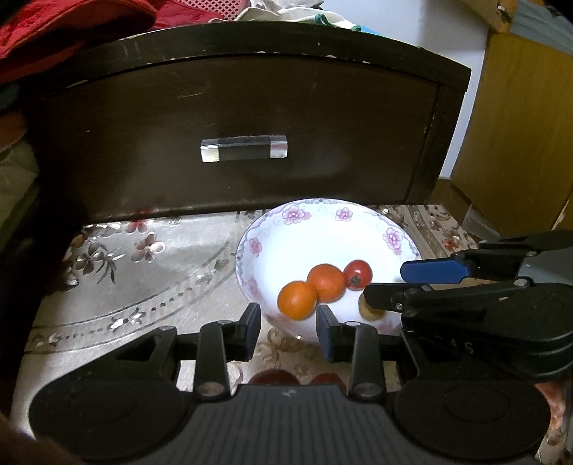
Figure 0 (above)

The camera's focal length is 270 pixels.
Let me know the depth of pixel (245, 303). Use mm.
244
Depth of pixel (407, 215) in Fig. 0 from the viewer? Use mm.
346
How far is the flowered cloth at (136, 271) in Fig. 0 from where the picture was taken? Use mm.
258
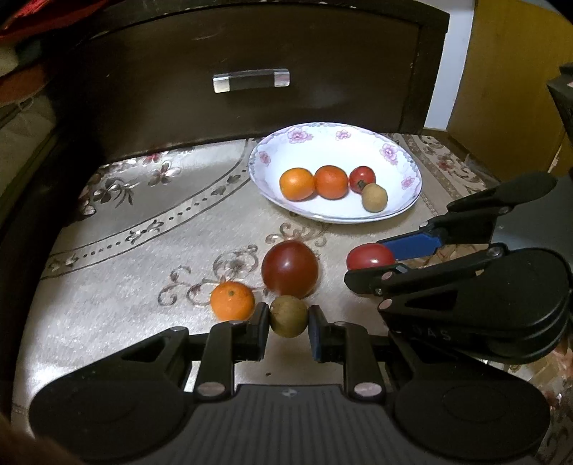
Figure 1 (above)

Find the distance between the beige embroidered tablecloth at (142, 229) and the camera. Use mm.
244
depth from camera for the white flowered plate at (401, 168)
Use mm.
275
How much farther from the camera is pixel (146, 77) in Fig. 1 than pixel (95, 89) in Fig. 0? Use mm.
57
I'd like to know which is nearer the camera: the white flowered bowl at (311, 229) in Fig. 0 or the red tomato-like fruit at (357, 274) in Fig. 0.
red tomato-like fruit
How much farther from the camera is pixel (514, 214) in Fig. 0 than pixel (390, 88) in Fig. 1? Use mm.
249
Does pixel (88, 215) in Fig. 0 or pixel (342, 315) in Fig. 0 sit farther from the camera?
pixel (88, 215) in Fig. 0
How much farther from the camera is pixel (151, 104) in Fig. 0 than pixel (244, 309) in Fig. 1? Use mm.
44
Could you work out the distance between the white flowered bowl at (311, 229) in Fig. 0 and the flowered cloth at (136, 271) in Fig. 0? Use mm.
204
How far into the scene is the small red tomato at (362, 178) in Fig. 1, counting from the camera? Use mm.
252
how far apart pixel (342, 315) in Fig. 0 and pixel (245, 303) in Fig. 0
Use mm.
90
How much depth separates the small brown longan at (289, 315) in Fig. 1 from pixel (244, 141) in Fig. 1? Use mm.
195
